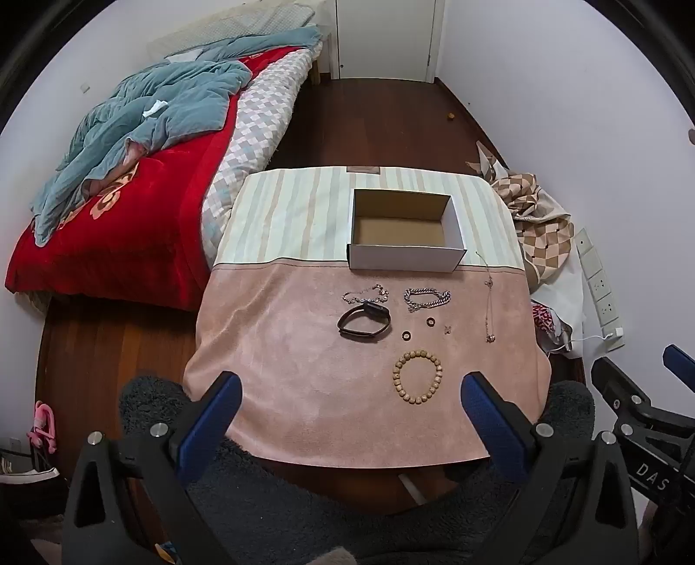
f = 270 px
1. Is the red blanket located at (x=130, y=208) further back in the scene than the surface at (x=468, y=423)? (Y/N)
Y
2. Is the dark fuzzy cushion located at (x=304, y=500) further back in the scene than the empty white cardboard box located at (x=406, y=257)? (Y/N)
N
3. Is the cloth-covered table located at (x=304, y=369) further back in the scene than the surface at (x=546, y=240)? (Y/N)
N
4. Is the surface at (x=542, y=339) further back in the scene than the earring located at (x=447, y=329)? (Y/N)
Y
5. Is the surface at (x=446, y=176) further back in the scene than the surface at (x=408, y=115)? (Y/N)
N
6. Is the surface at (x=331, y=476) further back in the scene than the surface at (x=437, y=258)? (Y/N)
Y
